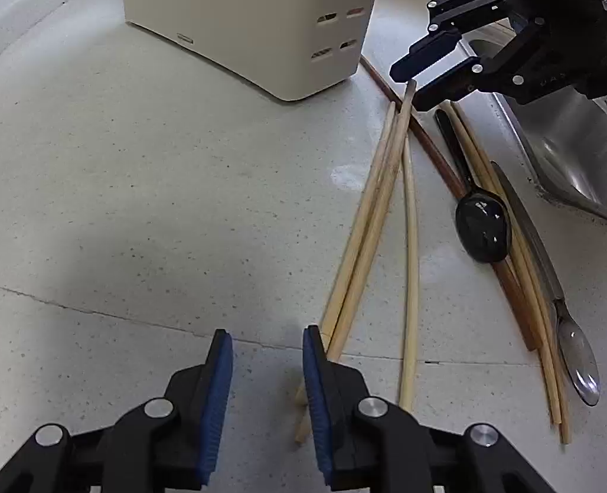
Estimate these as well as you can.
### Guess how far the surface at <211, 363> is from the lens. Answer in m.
Roughly 0.099 m.

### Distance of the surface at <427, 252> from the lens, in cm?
The camera is 16.8 cm from the surface at <427, 252>.

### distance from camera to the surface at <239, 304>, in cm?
Around 13.9 cm.

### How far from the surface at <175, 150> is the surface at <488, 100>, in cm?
About 26.3 cm.

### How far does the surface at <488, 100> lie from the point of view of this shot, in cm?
I'd estimate 27.3 cm.

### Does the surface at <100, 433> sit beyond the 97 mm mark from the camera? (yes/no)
No.

